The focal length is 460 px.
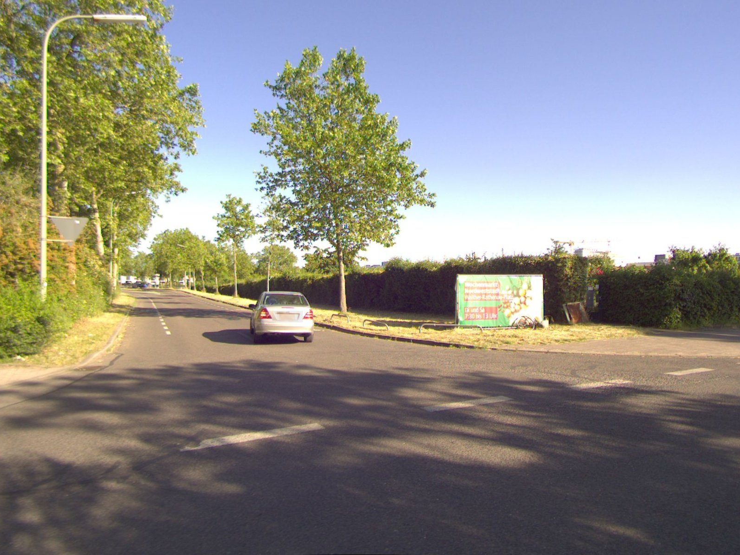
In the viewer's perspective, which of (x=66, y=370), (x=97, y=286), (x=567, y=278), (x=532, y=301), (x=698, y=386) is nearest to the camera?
(x=698, y=386)

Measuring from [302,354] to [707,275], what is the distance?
16474 mm

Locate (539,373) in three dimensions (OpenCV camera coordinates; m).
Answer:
(2.96, 1.62, 8.02)

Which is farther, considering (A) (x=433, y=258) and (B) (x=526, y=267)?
(A) (x=433, y=258)

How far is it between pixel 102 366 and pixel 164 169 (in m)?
22.1

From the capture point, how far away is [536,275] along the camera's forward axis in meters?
16.9

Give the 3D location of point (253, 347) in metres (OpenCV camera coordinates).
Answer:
(-2.96, 1.69, 11.42)

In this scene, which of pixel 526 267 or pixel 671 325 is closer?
pixel 671 325

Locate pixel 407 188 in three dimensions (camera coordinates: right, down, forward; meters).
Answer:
(1.62, -3.71, 19.96)

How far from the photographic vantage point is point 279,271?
50186mm

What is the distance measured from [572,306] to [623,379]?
35.9 ft

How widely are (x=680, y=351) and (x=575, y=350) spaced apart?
267 cm

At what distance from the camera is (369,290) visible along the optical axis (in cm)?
3257

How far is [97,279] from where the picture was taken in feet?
77.3

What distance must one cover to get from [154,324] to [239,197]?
96.1 feet

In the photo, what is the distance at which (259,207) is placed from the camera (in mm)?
33628

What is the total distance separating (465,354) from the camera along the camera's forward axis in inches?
414

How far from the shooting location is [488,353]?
35.2ft

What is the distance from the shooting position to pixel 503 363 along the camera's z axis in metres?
9.09

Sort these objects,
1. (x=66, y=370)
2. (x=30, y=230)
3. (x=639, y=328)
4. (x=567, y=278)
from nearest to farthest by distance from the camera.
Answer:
(x=66, y=370), (x=30, y=230), (x=639, y=328), (x=567, y=278)

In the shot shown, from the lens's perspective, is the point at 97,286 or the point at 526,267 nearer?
the point at 526,267

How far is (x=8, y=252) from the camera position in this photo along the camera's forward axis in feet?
43.1

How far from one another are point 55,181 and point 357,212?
11420 millimetres
